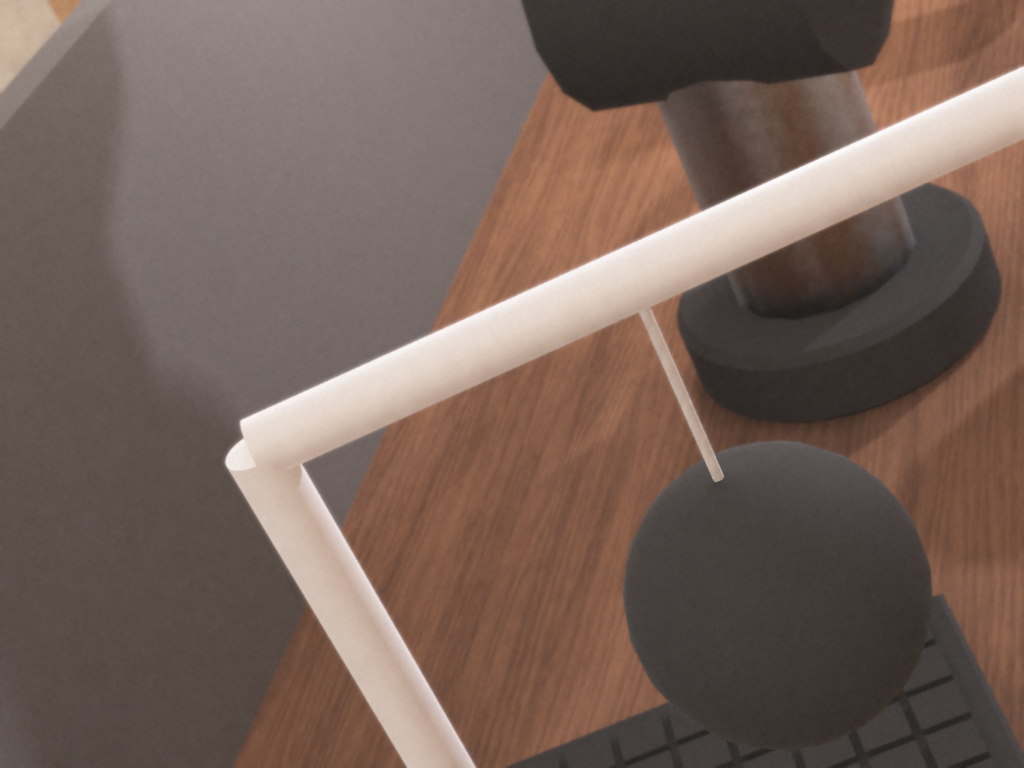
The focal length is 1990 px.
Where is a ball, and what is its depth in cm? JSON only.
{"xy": [778, 595], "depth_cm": 34.2}
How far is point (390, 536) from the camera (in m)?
0.869
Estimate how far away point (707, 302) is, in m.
0.852
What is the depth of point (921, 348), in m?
0.790
